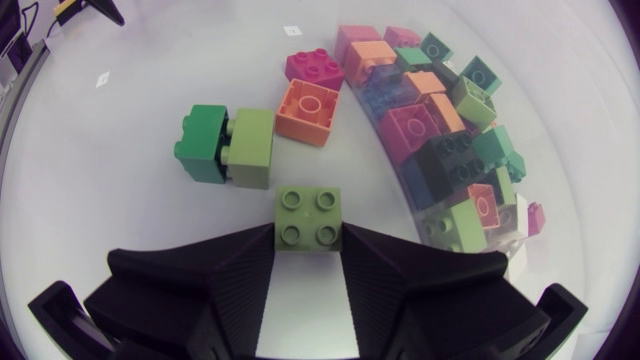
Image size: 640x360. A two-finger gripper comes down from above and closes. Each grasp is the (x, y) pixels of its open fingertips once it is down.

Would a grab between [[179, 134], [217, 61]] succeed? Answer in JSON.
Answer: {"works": false, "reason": "finger_hits_object"}

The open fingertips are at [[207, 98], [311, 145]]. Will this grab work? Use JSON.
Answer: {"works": false, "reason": "slips"}

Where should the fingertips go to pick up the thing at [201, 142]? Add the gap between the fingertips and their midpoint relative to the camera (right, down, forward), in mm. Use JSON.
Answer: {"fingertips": [[221, 222], [234, 103]], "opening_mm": 77, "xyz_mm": [-47, -8, 122]}

